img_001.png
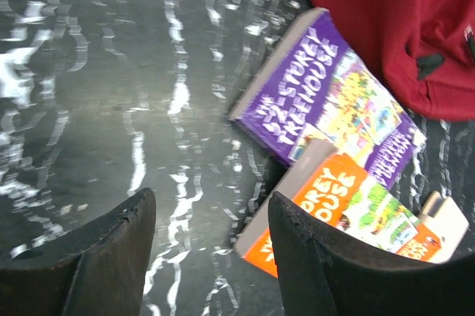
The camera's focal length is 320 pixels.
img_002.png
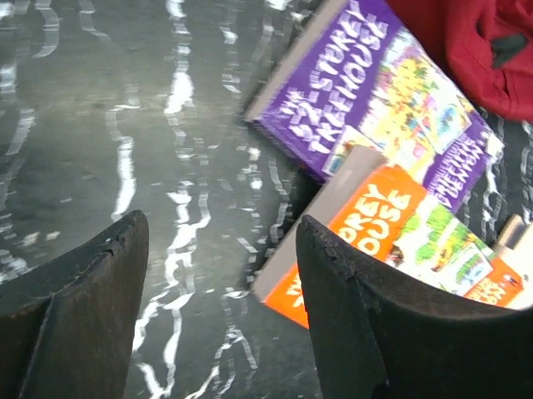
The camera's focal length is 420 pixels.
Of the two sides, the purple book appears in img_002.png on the right.
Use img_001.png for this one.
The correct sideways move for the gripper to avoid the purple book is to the left.
